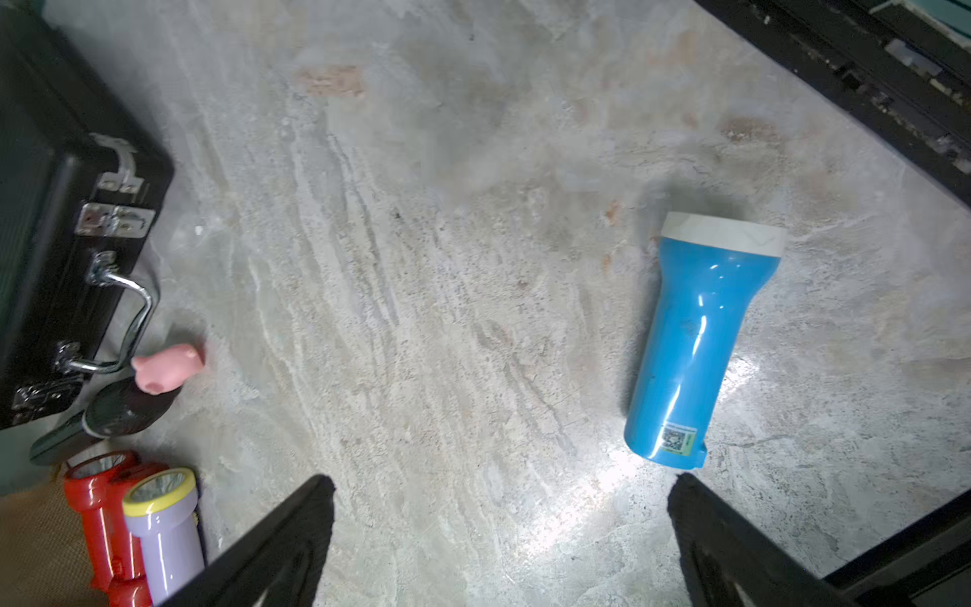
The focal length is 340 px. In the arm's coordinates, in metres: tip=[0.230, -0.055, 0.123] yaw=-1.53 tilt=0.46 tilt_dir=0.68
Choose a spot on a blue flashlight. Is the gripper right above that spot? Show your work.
Blue flashlight: at (719, 256)
Where the gripper would land: (551, 367)
Error right in the image ≈ 0.075 m
Error up in the image ≈ 0.063 m
Image right, in the arm's axes = (cos(yaw), sin(yaw)) = (cos(-1.53), sin(-1.53)) = (0.041, -0.999)
Image up, in the arm's axes = (-sin(yaw), cos(yaw)) = (0.999, 0.041)
Move = error right × image right + error up × image up = 0.075 × (0.041, -0.999) + 0.063 × (0.999, 0.041) = (0.066, -0.072) m
Goal = tip + move = (0.230, -0.055) + (0.066, -0.072) = (0.296, -0.127) m
Distance to move = √(0.066² + (-0.072)²) = 0.098 m
Lined up (within 0.02 m)? 0.098 ≥ 0.02, so no
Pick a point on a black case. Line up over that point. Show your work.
Black case: at (92, 150)
Where the gripper would land: (551, 367)
Error right in the image ≈ -0.315 m
Error up in the image ≈ 0.131 m
Image right, in the arm's axes = (cos(yaw), sin(yaw)) = (cos(-1.53), sin(-1.53)) = (0.041, -0.999)
Image up, in the arm's axes = (-sin(yaw), cos(yaw)) = (0.999, 0.041)
Move = error right × image right + error up × image up = -0.315 × (0.041, -0.999) + 0.131 × (0.999, 0.041) = (0.118, 0.320) m
Goal = tip + move = (0.230, -0.055) + (0.118, 0.320) = (0.348, 0.265) m
Distance to move = √(0.118² + 0.320²) = 0.341 m
Lined up before moving (within 0.02 m)? 0.341 ≥ 0.02, so no
